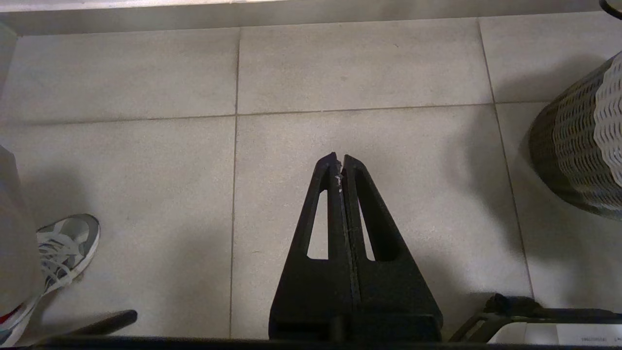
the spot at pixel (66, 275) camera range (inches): 25
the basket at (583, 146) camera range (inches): 20
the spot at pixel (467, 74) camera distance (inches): 29
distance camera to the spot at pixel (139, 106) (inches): 29
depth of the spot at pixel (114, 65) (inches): 30
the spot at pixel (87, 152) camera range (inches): 28
